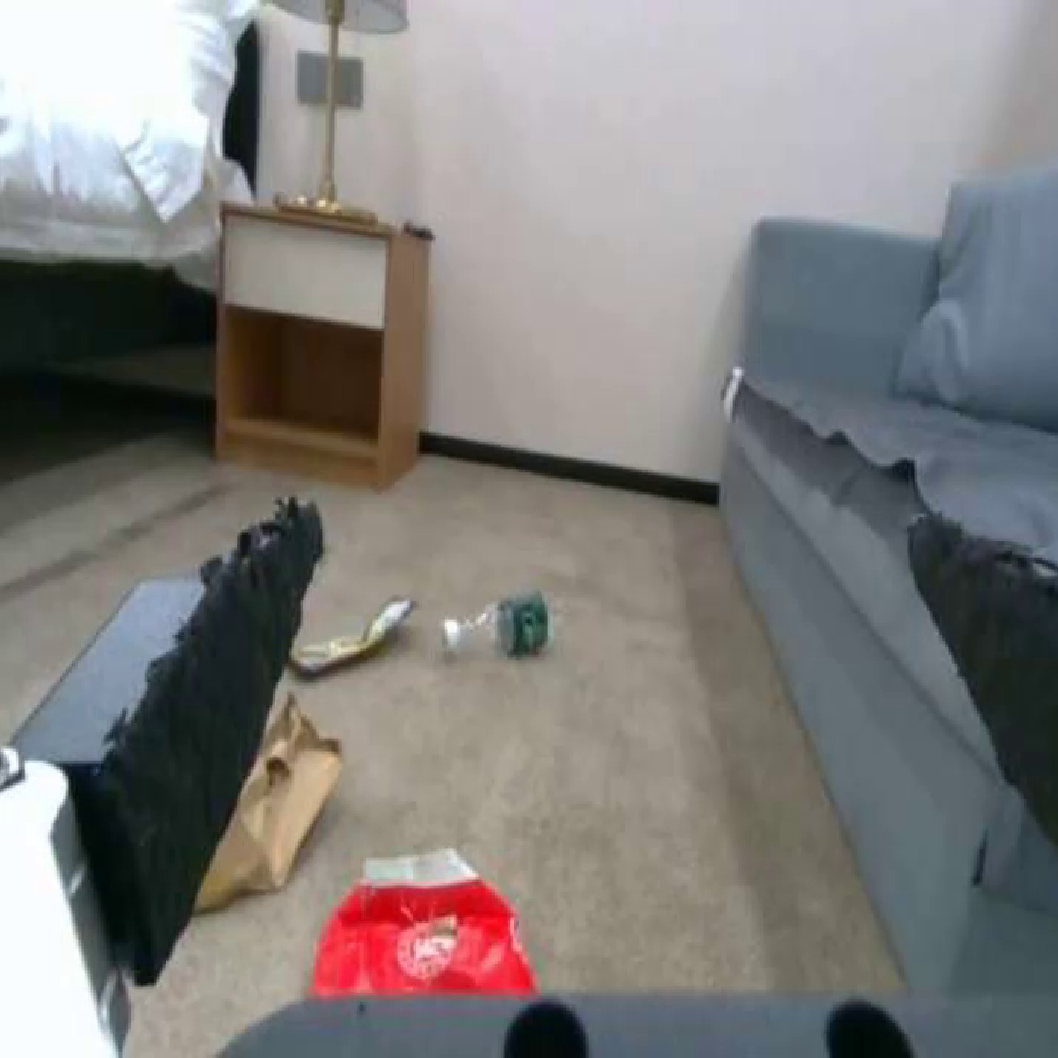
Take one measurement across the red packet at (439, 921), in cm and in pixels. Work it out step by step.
True span ≈ 14.1 cm
Opposite edges: (327, 923), (516, 920)
Apparent span = √((516 - 327)² + (923 - 920)²) = 189 px
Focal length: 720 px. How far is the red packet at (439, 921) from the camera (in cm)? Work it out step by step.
Depth = focal length · true span / apparent span = 720 · 14.1 / 189 = 53.7 cm
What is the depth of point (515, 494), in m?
1.799
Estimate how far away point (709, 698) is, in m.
1.019
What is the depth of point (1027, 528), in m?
0.504
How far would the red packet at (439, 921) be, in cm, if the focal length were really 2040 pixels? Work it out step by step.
Depth = focal length · true span / apparent span = 2040 · 14.1 / 189 = 152.2 cm
